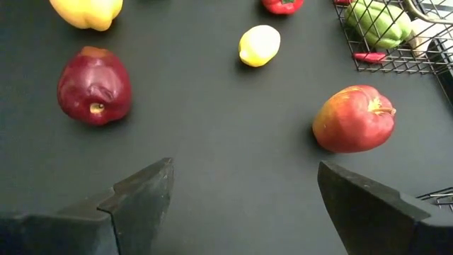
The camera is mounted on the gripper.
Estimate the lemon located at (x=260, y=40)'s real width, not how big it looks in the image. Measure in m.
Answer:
0.065 meters
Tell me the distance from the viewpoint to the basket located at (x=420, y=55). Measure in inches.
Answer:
16.1 inches
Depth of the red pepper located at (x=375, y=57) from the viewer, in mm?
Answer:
377 millimeters
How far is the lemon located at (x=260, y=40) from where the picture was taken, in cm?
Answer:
30.2 centimeters
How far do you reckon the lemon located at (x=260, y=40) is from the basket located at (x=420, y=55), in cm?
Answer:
32.1 centimeters
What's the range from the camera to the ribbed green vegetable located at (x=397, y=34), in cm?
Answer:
35.3 centimeters
